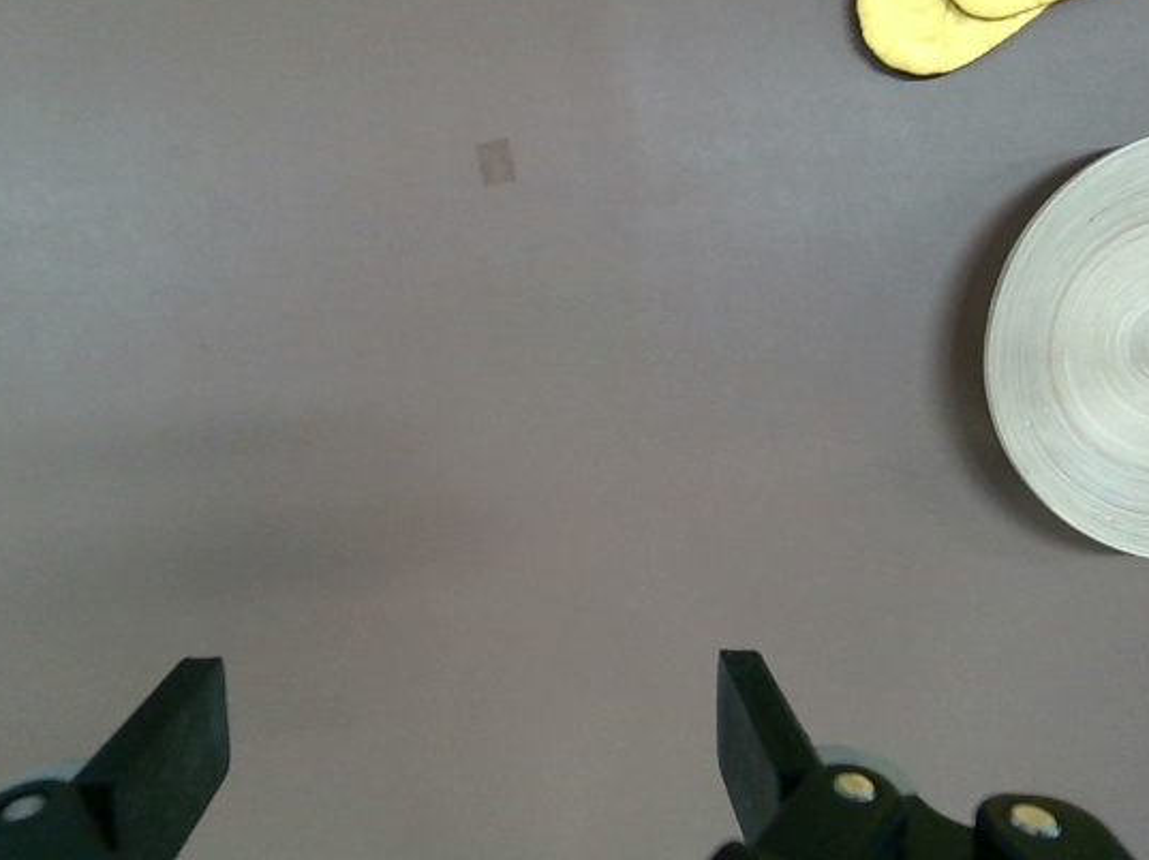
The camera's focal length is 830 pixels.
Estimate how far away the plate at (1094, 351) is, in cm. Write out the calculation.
Physical span ≈ 26.0 cm
Edge pixels: (1095, 163), (1095, 538)
Apparent span = 538 − 163 = 375 px
Distance = focal length × physical span ÷ apparent span = 830 × 26.0 ÷ 375 = 57.5 cm
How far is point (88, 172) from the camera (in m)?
0.59
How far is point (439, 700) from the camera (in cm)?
63.0
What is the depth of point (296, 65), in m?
0.58
